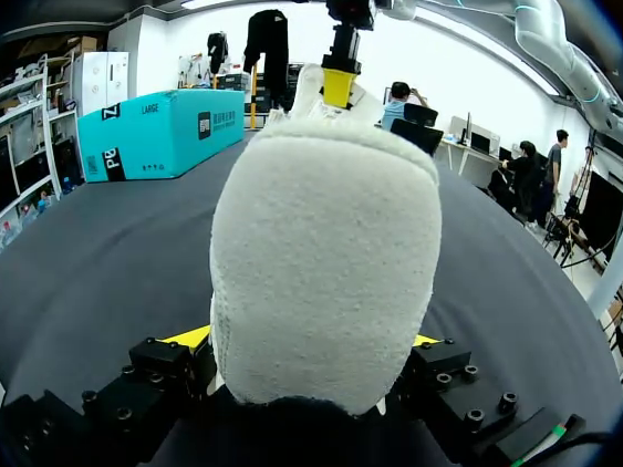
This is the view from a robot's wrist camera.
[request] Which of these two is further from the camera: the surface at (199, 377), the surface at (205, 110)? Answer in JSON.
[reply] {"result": "surface at (205, 110)"}
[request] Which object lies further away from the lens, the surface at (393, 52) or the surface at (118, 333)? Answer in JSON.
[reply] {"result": "surface at (393, 52)"}
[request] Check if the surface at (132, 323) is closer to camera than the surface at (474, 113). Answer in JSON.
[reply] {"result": true}
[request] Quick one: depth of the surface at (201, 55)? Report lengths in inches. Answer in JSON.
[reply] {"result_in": 92.7}
